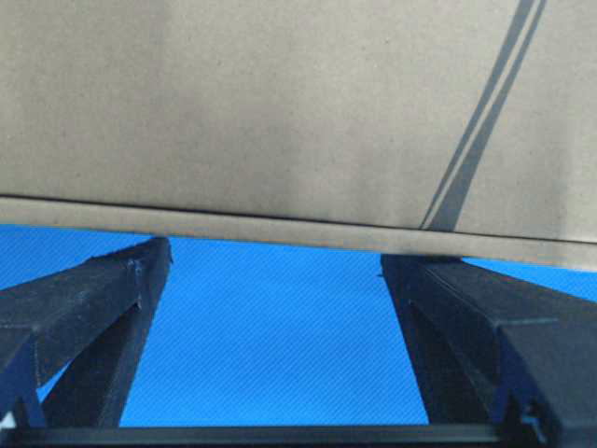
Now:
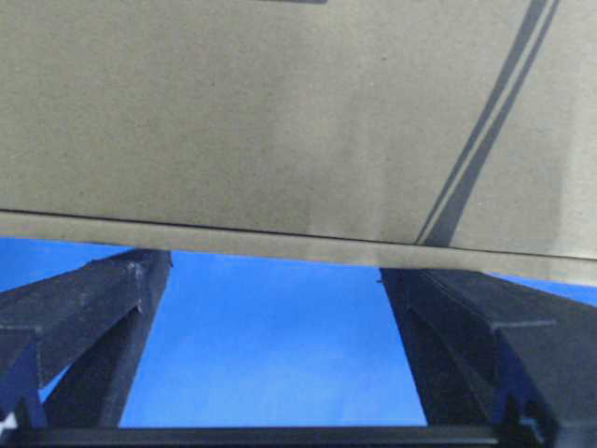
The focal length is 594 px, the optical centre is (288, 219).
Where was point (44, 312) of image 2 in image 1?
on the gripper
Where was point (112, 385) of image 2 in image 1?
on the gripper
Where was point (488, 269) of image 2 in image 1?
moved
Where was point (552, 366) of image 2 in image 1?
on the gripper
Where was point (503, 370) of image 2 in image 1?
on the gripper
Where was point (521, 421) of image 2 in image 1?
on the gripper
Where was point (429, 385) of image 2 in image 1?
on the gripper
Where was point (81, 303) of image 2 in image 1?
on the gripper
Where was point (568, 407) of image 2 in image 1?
on the gripper
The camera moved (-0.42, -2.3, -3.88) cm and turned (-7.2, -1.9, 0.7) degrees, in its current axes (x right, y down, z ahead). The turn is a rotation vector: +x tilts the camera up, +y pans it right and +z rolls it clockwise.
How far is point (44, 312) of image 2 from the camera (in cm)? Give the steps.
In image 1: it moves with the camera, so can't triangulate
Depth by eye ≈ 10.3 cm
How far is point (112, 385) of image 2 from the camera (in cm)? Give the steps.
In image 1: it moves with the camera, so can't triangulate
Depth by eye ≈ 12.8 cm
